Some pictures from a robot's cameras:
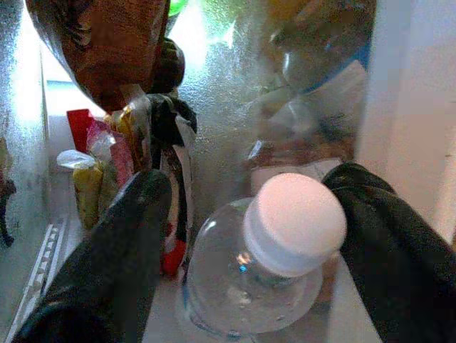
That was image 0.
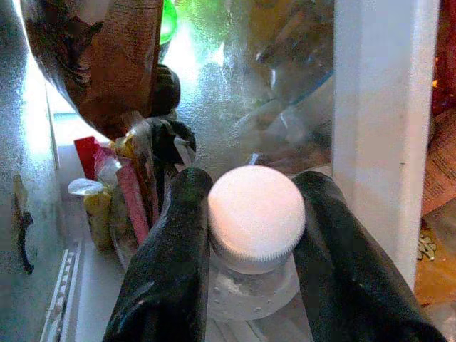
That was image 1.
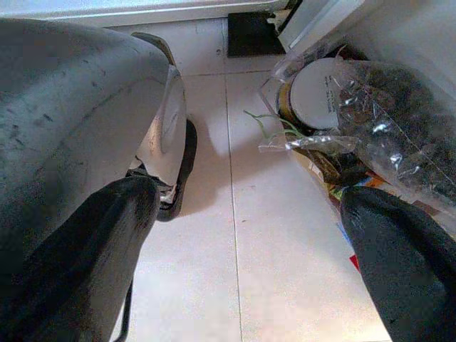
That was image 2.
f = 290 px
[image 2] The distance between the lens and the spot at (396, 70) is 10 in.
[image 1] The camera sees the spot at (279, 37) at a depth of 10 in.
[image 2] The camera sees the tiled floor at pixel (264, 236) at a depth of 22 in.
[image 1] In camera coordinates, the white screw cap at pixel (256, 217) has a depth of 3 in.
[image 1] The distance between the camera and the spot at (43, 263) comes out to 12 in.
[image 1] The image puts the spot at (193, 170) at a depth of 4 in.
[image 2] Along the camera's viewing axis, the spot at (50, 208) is 3 in out.
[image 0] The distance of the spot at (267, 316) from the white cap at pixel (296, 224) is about 2 in.
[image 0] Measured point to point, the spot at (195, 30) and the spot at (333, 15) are 7 in apart.
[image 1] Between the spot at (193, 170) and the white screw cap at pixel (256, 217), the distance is 1 in.
